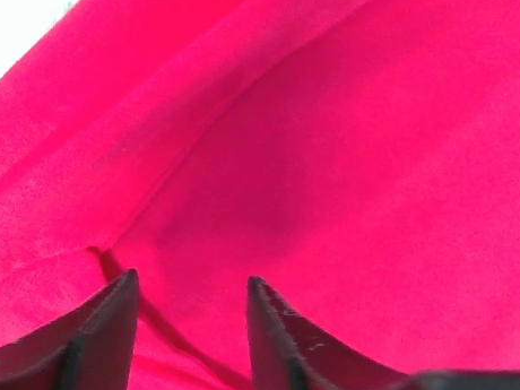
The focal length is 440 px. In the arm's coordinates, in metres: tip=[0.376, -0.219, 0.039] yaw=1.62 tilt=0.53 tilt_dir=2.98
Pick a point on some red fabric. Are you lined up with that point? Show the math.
Red fabric: pixel (340, 128)
Going straight down, the gripper lands at: (187, 257)
Offset right in the picture ~ 0.054 m
Offset up in the picture ~ 0.048 m
Picture right, in the arm's axes = (cos(yaw), sin(yaw)) = (cos(1.62), sin(1.62)) = (-0.049, 0.999)
Picture up, in the arm's axes = (-sin(yaw), cos(yaw)) = (-0.999, -0.049)
Move = offset right * picture right + offset up * picture up = 0.054 * (-0.049, 0.999) + 0.048 * (-0.999, -0.049) = (-0.051, 0.052) m
New position = tip + move = (0.376, -0.219) + (-0.051, 0.052) = (0.325, -0.167) m
Length of the move = sqrt((-0.051)**2 + 0.052**2) = 0.073 m
Lined up (within 0.02 m)? 0.073 >= 0.02, so no
